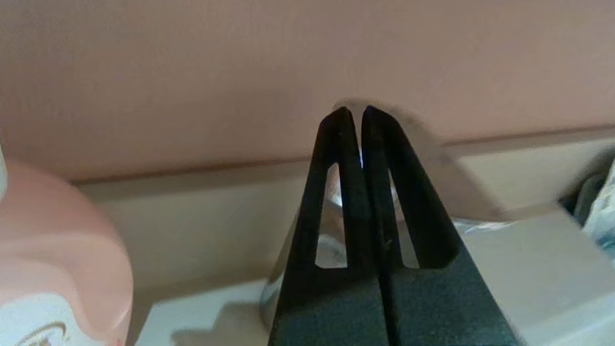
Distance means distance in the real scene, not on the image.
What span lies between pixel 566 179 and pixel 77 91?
0.389 meters

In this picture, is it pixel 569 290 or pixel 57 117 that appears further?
pixel 569 290

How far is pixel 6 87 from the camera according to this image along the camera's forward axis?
0.596ft

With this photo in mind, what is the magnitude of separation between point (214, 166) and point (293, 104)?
5.4cm

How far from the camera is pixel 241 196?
263 mm

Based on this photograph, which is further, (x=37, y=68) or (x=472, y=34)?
(x=472, y=34)

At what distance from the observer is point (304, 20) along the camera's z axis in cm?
21.2

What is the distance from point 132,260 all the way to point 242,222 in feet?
0.205

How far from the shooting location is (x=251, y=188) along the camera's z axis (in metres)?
0.262

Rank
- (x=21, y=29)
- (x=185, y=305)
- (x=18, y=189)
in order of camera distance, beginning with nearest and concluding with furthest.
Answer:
(x=18, y=189)
(x=21, y=29)
(x=185, y=305)

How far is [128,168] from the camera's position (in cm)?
23.4

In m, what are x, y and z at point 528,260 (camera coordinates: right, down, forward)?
(0.174, 0.069, 0.377)

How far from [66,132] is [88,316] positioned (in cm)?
7.8

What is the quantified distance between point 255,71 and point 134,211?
3.66 inches

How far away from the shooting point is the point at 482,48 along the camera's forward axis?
27.3 centimetres

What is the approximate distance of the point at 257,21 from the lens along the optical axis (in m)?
0.203

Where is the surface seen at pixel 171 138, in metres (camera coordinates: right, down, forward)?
(-0.065, -0.017, 0.231)

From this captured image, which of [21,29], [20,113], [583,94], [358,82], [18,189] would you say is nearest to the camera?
[18,189]

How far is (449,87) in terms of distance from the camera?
0.286 metres

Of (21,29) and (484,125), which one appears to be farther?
(484,125)

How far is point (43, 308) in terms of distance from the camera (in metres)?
0.158

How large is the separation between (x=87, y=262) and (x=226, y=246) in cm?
12.2

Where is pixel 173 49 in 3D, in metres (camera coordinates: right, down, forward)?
(-0.056, -0.051, 0.198)
